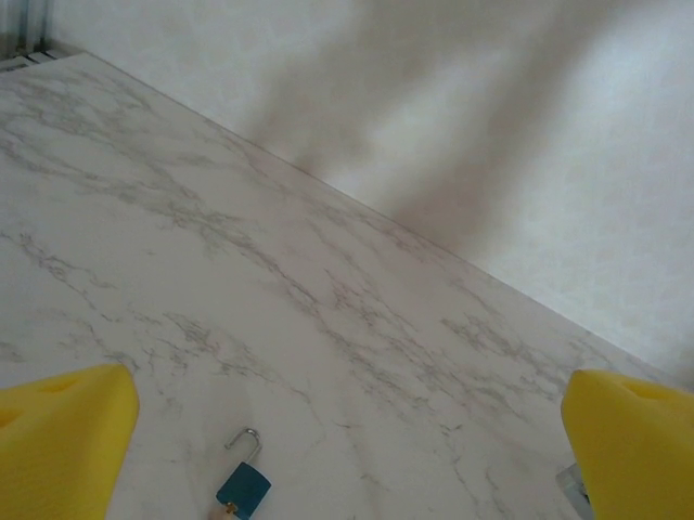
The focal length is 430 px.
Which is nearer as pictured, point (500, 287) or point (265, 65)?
point (265, 65)

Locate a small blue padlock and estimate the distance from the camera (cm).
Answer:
[243, 488], 25.9 cm

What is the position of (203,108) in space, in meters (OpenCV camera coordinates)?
(-0.195, -0.205, 0.579)

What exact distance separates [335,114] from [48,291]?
1.278ft

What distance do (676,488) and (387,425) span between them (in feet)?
1.03

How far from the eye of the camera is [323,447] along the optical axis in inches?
12.42

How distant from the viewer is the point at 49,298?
0.29 metres

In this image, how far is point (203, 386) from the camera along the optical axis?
0.30m

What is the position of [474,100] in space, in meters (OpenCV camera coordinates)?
(0.159, -0.195, 0.522)

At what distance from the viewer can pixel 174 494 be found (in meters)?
0.25

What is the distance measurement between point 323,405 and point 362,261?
0.21 metres

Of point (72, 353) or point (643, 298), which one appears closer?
point (72, 353)

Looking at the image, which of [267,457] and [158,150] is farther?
[158,150]

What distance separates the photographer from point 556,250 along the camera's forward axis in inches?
24.62

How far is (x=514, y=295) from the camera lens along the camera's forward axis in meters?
0.66

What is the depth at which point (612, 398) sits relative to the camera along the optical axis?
0.259ft

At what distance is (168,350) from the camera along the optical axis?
0.31 m

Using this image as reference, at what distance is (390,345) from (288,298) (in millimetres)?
115
